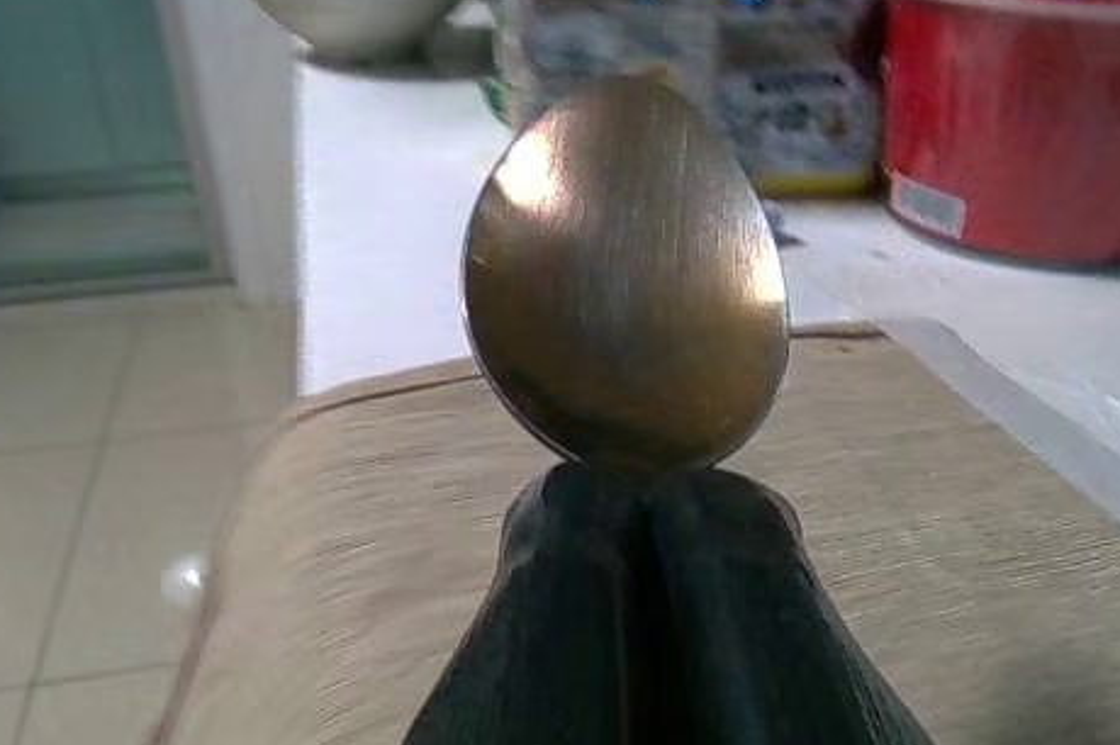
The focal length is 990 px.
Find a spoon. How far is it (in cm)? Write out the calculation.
Pixel: (624, 273)
Endpoints: (491, 379), (758, 201)
Apparent size = sqrt((758 - 491)^2 + (379 - 201)^2) = 321 px
Actual size ≈ 4.3 cm
Distance from the camera = focal length * actual size / apparent size = 990 * 4.3 / 321 = 13.3 cm
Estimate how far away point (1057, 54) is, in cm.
28.1
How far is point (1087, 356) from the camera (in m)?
0.273
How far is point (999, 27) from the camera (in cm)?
28.5
